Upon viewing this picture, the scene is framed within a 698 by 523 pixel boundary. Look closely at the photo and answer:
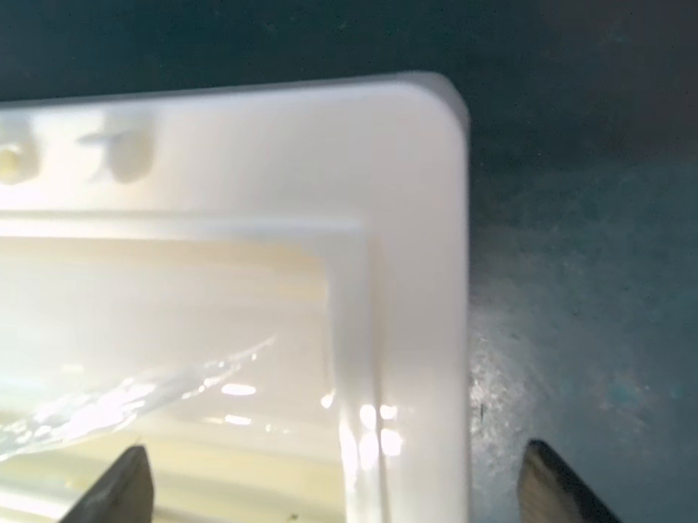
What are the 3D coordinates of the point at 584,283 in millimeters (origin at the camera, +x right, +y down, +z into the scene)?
(65, 5, 144)

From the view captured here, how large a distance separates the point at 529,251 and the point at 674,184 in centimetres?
3.8

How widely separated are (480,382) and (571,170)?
6.5 cm

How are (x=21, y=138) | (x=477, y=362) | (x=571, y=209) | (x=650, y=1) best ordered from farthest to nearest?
(x=477, y=362)
(x=571, y=209)
(x=650, y=1)
(x=21, y=138)

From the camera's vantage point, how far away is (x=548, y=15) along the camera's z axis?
0.123m

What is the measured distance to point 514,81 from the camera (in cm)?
13.0

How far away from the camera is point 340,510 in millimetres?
125

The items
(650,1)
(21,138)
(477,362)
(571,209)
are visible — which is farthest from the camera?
(477,362)

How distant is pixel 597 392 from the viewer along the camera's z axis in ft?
0.504

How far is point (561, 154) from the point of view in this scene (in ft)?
0.438

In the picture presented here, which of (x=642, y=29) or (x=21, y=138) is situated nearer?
(x=21, y=138)

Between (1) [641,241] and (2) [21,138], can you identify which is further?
(1) [641,241]

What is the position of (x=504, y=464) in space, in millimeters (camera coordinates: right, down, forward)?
(49, 59, 169)

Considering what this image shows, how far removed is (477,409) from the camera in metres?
0.164

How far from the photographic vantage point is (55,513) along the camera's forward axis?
12.4cm

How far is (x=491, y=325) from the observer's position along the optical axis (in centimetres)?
15.4

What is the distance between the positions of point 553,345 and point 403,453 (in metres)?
0.080

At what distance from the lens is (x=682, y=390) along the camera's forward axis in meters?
0.148

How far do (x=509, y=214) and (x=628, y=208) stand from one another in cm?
2.9

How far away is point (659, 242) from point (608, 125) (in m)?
0.032

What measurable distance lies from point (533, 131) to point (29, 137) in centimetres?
11.8

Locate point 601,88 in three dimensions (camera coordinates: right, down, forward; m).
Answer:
(0.063, -0.041, 0.126)
